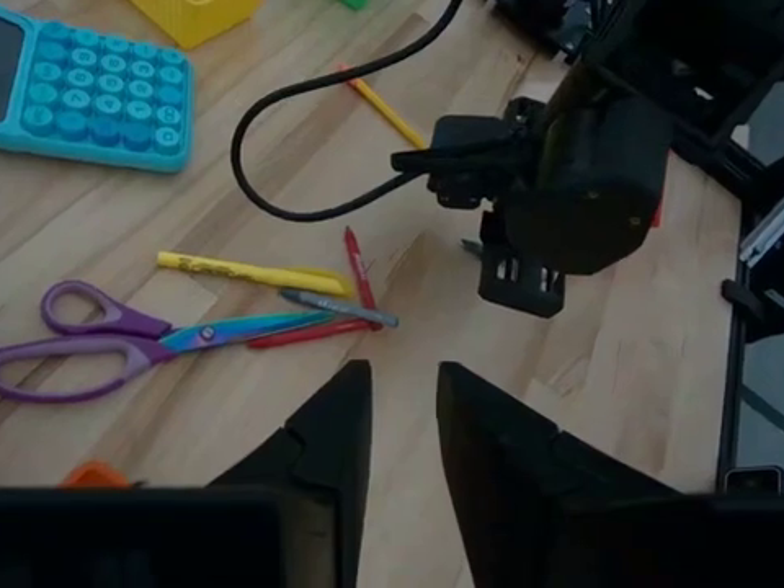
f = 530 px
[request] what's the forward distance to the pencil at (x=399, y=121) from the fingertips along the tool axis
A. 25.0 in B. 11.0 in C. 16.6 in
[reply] C.
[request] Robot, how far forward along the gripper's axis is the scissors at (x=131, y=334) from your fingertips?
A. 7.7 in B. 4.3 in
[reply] A.
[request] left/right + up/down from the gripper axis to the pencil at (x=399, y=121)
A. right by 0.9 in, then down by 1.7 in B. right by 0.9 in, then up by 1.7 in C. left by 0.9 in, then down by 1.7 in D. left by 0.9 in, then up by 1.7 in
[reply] B.
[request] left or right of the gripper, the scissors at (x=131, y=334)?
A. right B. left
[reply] B.
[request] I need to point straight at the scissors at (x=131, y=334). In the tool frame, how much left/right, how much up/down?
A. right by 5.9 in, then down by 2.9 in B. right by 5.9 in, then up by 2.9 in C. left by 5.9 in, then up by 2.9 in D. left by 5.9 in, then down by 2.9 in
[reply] D.
